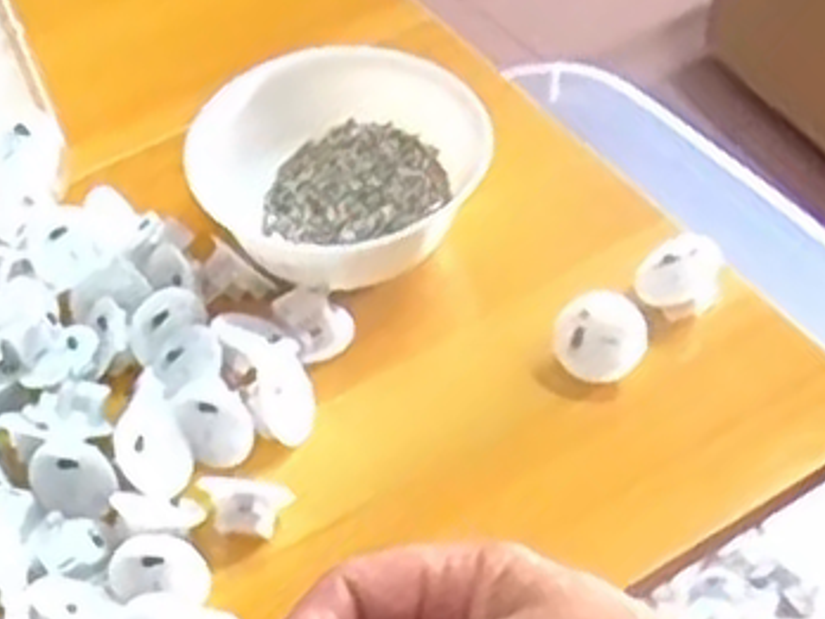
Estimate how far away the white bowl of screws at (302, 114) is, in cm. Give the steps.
Opposite edges: (182, 160), (492, 160)
Physical size: about 12.5 cm
Apparent size = 492 - 182 = 310 px
Focal length: about 1470 px
Depth = focal length * physical size / apparent size = 1470 * 12.5 / 310 = 59.3 cm
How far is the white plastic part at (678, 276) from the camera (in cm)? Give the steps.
Opposite edges: (634, 276), (721, 276)
Physical size: about 3.4 cm
Apparent size = 721 - 634 = 87 px
Depth = focal length * physical size / apparent size = 1470 * 3.4 / 87 = 57.4 cm
